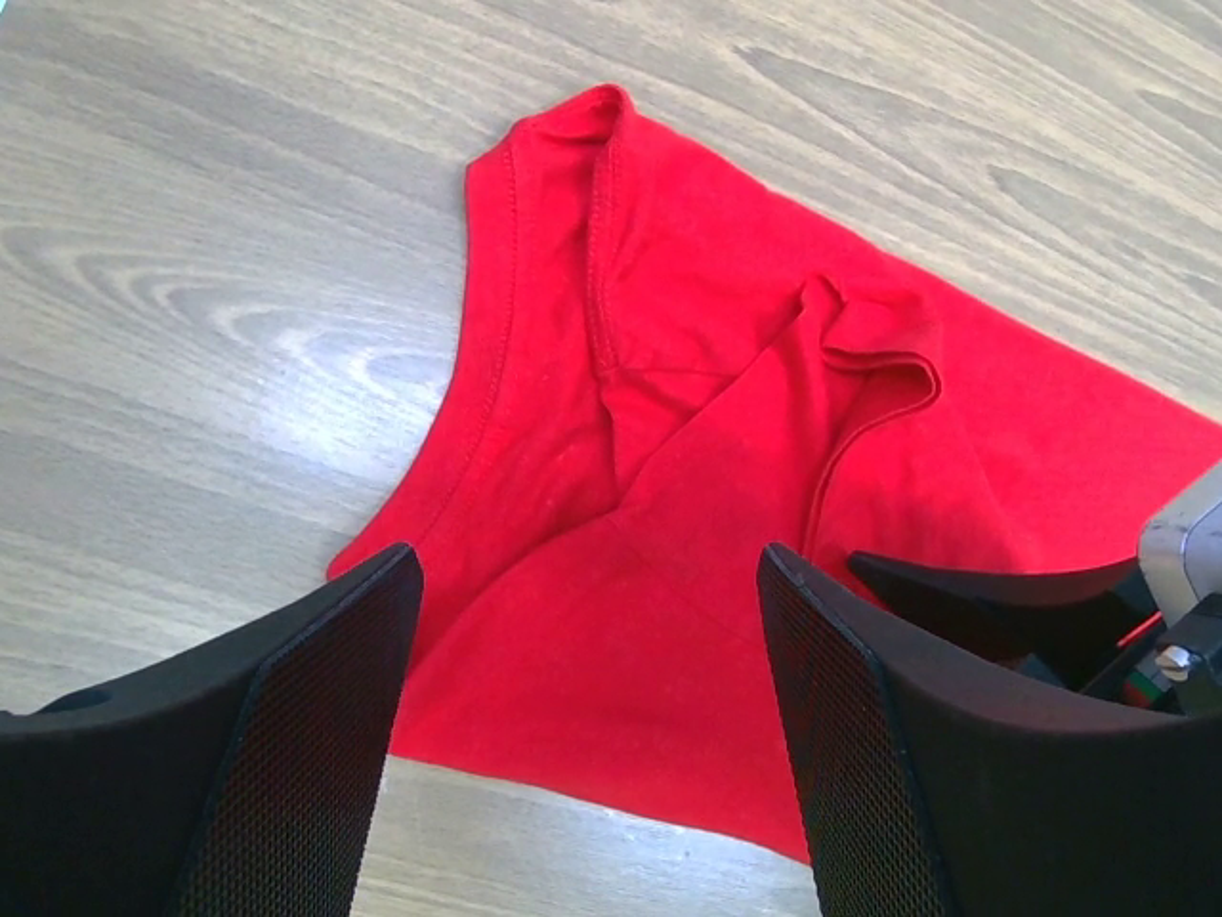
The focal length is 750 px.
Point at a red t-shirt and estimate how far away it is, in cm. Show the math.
Pixel: (701, 377)
Endpoints: (572, 794), (878, 251)
Size in pixels = √((878 - 572)² + (794 - 251)²) = 623 px
Actual size ≈ 24.1 cm
Depth = focal length × actual size / size in pixels = 750 × 24.1 / 623 = 29.0 cm
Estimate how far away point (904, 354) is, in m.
0.274
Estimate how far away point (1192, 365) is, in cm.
34.5
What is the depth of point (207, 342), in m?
0.249
